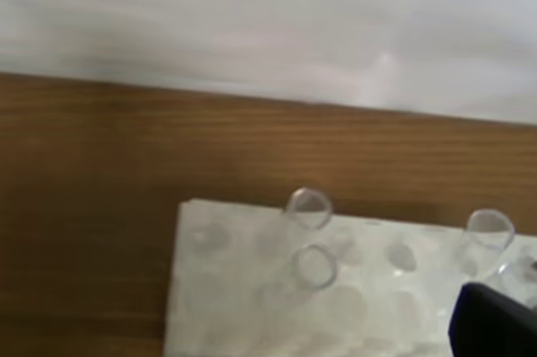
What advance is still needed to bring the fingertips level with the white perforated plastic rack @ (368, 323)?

Counting only the direction the gripper points, the white perforated plastic rack @ (368, 323) is ahead of the jaw tips by 88mm.

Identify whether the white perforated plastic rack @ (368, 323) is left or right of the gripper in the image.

To bring the tool in line with the white perforated plastic rack @ (368, 323), nudge it right.

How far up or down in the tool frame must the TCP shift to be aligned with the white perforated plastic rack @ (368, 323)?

For the arm to point straight at the white perforated plastic rack @ (368, 323), its up/down shift in the end effector's frame is 96mm down.

